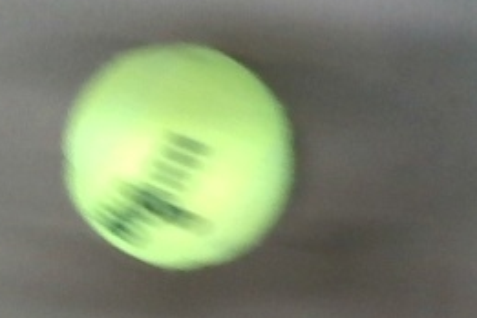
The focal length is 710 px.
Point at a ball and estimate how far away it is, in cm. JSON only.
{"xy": [178, 154], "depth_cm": 18.2}
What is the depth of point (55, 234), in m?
0.26
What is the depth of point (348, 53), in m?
0.25
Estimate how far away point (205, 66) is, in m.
0.20
